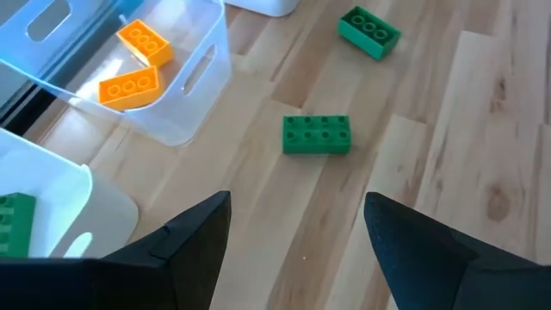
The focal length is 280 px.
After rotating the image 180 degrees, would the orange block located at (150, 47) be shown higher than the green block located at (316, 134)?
no
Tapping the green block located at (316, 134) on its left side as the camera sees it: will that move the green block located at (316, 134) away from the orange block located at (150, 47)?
yes
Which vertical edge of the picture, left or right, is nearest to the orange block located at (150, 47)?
left
